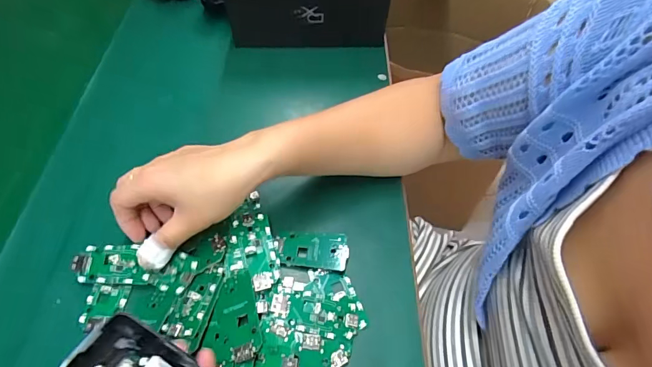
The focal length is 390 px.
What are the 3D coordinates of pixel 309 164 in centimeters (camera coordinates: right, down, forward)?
(-1.4, -1.5, 31.1)

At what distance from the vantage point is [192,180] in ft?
0.885

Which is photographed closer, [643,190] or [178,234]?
[643,190]

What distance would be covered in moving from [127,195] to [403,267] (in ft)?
0.758

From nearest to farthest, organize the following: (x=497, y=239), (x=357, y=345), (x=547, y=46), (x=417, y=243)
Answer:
(x=547, y=46), (x=497, y=239), (x=357, y=345), (x=417, y=243)

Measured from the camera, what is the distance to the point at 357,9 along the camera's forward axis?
0.551 m

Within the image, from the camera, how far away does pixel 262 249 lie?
31.0cm

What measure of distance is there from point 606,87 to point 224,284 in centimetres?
27.2

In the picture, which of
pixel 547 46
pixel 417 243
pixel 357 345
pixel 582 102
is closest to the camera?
pixel 582 102

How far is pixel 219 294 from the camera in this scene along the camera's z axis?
0.950 feet

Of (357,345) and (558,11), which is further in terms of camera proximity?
(357,345)

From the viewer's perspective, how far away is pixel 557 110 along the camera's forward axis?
9.26 inches

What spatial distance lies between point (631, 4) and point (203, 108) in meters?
0.390

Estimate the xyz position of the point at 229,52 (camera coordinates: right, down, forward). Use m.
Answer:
(-0.119, -0.161, 0.471)

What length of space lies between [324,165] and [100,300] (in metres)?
0.208

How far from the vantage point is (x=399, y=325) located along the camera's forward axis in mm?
320

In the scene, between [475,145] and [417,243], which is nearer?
[475,145]

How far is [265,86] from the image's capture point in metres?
0.475

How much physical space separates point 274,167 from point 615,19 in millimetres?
216

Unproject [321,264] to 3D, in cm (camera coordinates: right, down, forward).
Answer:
(-0.5, 6.5, 31.3)

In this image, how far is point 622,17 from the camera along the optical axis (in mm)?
208

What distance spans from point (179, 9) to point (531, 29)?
448 millimetres

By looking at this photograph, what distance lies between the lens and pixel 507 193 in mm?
301
